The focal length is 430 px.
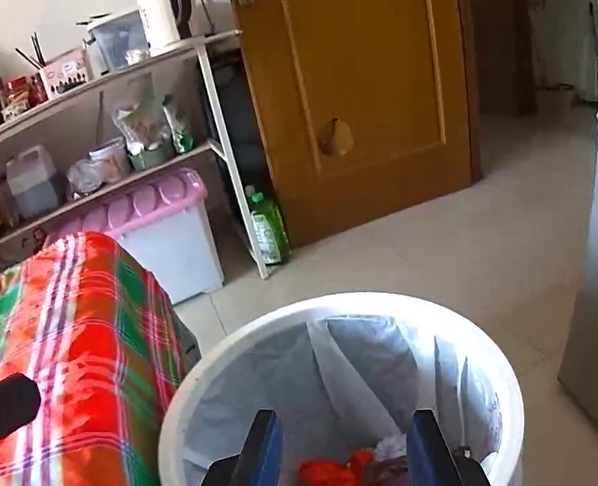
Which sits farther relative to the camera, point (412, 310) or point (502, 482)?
point (412, 310)

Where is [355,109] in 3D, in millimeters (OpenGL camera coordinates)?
(170, 428, -1328)

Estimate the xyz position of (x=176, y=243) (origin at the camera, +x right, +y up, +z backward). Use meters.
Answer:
(-0.346, 0.006, -1.195)

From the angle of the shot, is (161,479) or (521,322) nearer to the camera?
(161,479)

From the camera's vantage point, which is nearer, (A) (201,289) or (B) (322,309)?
(B) (322,309)

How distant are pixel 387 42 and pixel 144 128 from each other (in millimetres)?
801

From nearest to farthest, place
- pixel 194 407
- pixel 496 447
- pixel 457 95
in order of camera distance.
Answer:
1. pixel 496 447
2. pixel 194 407
3. pixel 457 95

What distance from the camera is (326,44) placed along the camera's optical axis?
3.973 feet

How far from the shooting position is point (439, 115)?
4.736ft

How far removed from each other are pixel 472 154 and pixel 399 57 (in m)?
0.500

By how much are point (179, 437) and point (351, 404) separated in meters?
0.178

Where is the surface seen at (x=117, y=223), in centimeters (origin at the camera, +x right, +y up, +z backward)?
(-50.6, 6.8, -113.7)

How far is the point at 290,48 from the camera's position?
1183 millimetres

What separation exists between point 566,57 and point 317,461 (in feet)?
11.127

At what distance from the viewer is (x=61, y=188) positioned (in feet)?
4.182

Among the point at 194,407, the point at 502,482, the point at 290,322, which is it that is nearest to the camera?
the point at 502,482

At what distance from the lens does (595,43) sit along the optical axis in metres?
2.631

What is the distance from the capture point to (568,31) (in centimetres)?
253.4

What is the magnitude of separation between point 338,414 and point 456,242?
1013mm

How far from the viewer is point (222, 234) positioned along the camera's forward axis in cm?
162.3

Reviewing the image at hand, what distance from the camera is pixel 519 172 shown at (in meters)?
1.696

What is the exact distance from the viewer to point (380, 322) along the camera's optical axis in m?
0.352

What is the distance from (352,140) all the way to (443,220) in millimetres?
410
